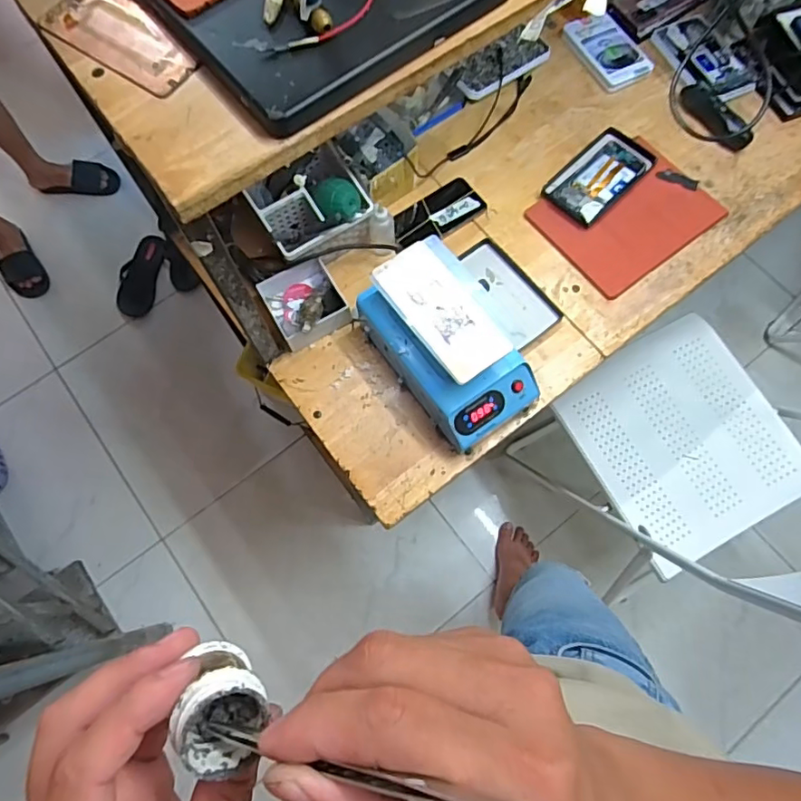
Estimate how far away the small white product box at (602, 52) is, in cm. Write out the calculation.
Endpoints: (579, 19), (633, 83)
Real size ≈ 14.3 cm
Size in pixels = sqrt((633 - 579)^2 + (83 - 19)^2) = 84 px
Focal length ≈ 560 px
Distance from the camera = focal length * real size / size in pixels = 560 * 14.3 / 84 = 95.3 cm
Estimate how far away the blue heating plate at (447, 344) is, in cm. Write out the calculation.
Endpoints: (386, 263), (505, 423)
Real size ≈ 27.0 cm
Size in pixels = sqrt((505 - 386)^2 + (423 - 263)^2) = 199 px
Distance from the camera = focal length * real size / size in pixels = 560 * 27.0 / 199 = 76.0 cm
